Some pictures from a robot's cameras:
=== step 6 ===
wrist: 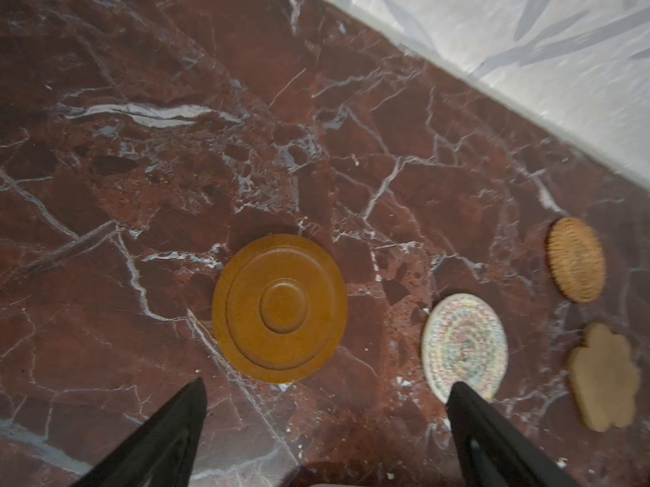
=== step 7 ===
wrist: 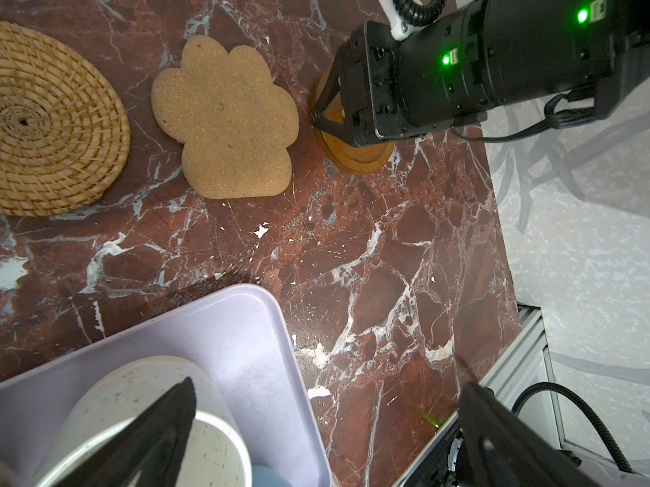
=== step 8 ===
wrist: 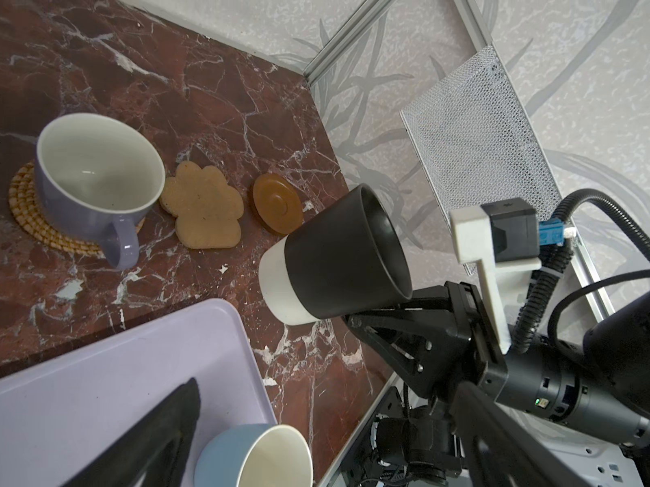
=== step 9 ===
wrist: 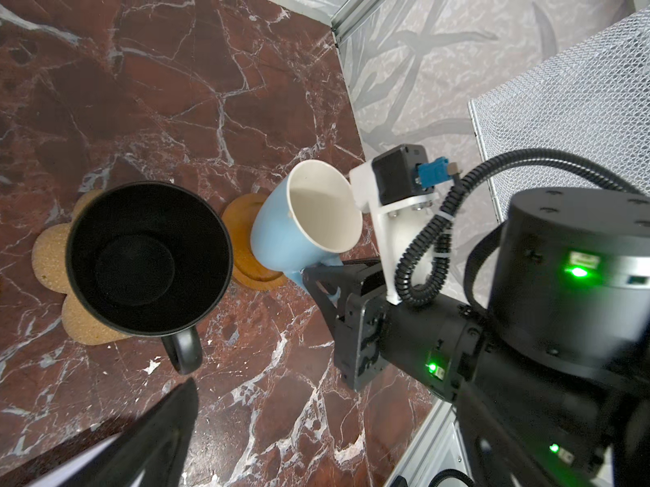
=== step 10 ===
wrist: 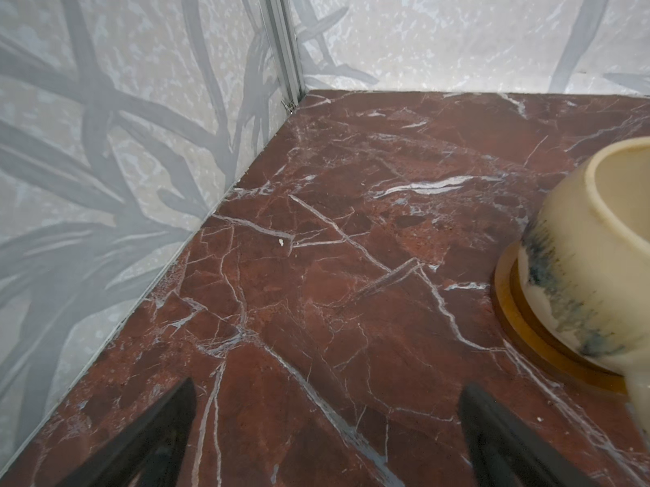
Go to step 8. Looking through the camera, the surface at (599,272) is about 0.509 m away.
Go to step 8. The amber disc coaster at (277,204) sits 0.488 m from the camera.
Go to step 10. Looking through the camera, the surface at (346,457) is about 0.158 m away.
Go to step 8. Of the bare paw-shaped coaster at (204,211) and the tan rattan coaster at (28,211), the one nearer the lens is the tan rattan coaster.
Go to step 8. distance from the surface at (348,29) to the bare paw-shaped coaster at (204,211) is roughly 0.585 m
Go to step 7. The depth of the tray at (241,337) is 0.229 m.
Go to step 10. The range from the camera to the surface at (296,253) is 0.254 m.
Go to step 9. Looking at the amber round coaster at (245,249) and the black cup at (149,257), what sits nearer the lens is the black cup.
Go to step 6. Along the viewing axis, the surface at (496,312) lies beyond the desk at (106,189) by 0.104 m.
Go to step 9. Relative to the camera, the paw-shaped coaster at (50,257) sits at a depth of 0.209 m.
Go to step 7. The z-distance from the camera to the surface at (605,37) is 0.113 m.
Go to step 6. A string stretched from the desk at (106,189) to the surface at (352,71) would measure 0.251 m.
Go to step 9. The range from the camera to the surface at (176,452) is 0.084 m.
